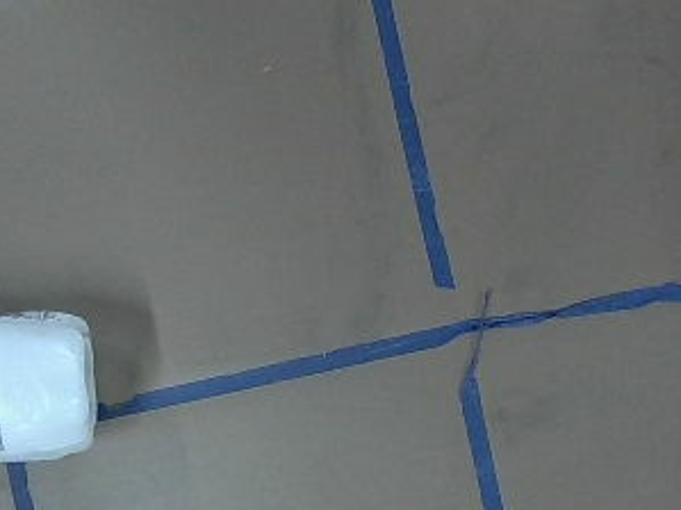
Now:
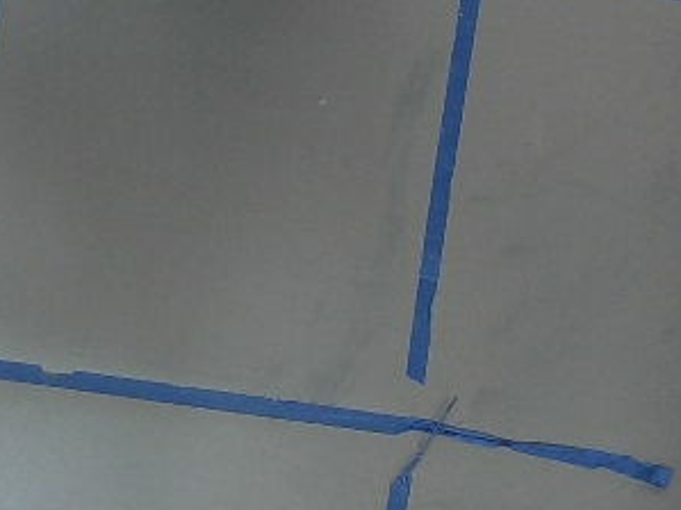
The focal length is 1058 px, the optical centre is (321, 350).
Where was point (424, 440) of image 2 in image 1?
[475, 339]
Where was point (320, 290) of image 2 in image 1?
[327, 238]
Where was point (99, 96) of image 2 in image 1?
[67, 141]
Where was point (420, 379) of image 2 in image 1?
[450, 284]
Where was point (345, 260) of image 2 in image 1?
[340, 203]
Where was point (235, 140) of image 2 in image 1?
[201, 133]
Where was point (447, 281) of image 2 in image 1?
[441, 186]
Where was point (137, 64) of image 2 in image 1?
[90, 100]
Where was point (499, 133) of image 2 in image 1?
[438, 33]
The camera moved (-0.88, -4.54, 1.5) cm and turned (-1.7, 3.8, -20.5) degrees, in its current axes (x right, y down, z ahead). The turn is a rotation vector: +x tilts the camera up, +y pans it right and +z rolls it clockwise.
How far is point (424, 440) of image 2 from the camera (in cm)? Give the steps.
In image 1: (475, 339)
Lens distortion: small
Without the rotation = (475, 339) rotated by (1.7, -3.8, 20.5) degrees = (405, 350)
Disparity in y = 350 - 440 = -90 px
Pixels from centre = 350 - 350 = 0 px
Depth = (focal length * move down - pixels from centre * move ahead) / disparity = (1058 * (-4.54) - 0 * 1.5) / (-90) = (-4803.32 - 0) / (-90) = -4803.32 / (-90) = 53.4 cm
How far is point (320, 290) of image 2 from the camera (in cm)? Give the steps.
In image 1: (327, 238)
Lens distortion: small
Without the rotation = (327, 238) rotated by (1.7, -3.8, 20.5) degrees = (303, 204)
Disparity in y = 204 - 290 = -86 px
Pixels from centre = 204 - 350 = -146 px
Depth = (focal length * move down - pixels from centre * move ahead) / disparity = (1058 * (-4.54) - (-146) * 1.5) / (-86) = (-4803.32 - (-219)) / (-86) = -4584.32 / (-86) = 53.3 cm
